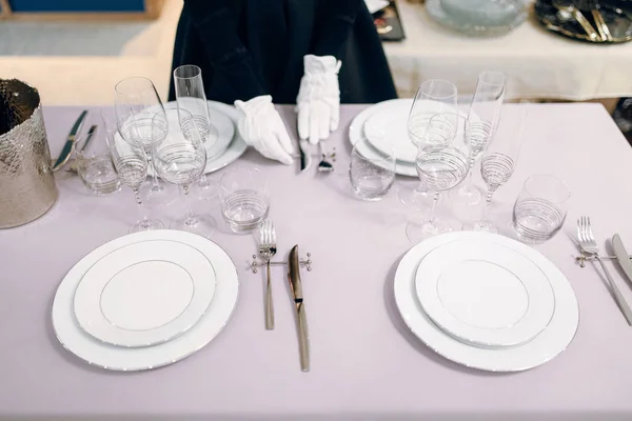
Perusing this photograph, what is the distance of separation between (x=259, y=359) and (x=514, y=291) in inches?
15.2

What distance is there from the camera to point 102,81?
9.71 ft

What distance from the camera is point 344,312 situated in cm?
81

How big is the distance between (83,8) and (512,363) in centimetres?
356

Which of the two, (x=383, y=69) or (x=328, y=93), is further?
(x=383, y=69)

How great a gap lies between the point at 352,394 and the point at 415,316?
0.49 feet

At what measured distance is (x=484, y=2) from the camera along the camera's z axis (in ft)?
6.58

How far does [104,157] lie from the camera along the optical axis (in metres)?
1.07

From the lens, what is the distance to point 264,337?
78 centimetres

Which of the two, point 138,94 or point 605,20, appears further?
point 605,20

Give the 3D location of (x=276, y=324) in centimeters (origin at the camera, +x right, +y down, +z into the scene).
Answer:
(-6, 16, 79)

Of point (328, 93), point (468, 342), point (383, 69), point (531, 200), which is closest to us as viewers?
point (468, 342)

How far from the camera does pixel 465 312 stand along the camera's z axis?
79cm

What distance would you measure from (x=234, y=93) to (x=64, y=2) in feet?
9.06

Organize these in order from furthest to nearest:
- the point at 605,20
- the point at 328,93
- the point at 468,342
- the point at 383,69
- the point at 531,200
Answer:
the point at 605,20, the point at 383,69, the point at 328,93, the point at 531,200, the point at 468,342

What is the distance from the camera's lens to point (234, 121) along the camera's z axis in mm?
1173

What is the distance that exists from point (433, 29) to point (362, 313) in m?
1.51

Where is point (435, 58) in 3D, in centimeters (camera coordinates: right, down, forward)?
(41, -52, 191)

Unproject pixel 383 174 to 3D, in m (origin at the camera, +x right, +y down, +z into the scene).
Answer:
(0.13, -0.07, 1.05)

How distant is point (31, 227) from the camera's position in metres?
0.94

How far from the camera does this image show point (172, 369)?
74 centimetres

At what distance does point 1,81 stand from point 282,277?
618mm

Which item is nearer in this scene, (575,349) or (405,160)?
(575,349)
